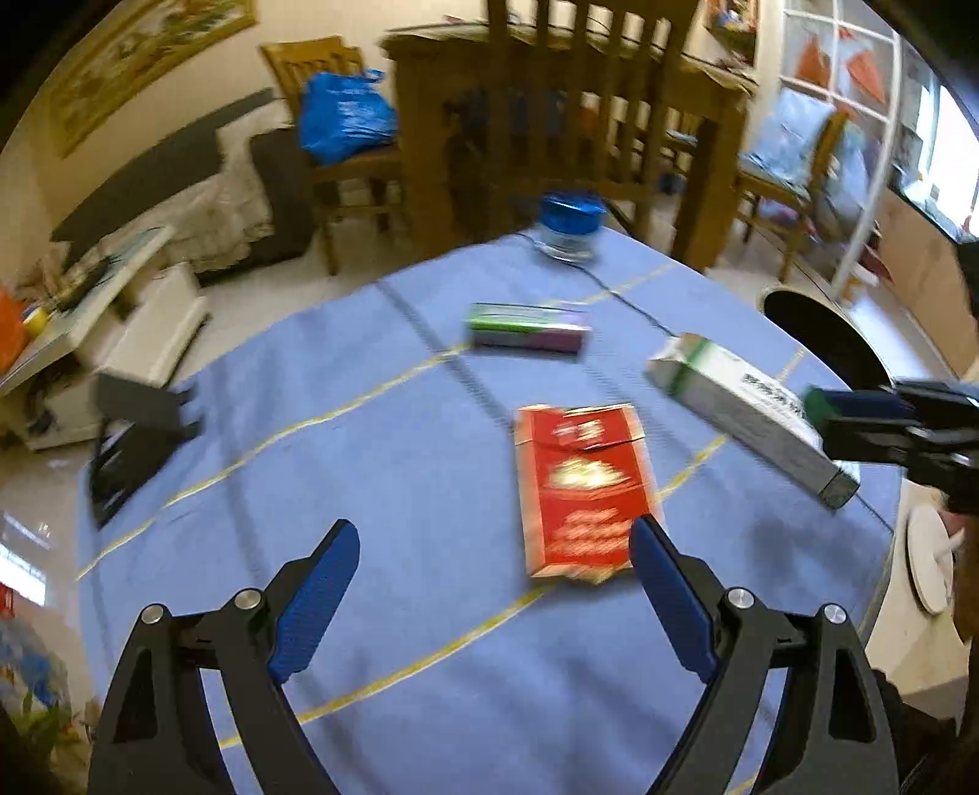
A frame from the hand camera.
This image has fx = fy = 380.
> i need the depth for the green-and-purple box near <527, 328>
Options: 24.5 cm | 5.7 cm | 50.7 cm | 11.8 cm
24.5 cm
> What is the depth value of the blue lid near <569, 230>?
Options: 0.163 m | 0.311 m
0.311 m
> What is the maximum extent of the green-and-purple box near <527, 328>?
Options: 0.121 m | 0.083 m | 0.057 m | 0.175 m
0.083 m
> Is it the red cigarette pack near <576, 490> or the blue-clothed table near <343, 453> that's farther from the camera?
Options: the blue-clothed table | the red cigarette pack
the blue-clothed table
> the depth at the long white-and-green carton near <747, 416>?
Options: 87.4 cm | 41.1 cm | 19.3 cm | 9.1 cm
19.3 cm
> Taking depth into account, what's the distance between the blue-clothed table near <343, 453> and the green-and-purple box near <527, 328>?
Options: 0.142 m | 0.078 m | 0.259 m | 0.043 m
0.142 m
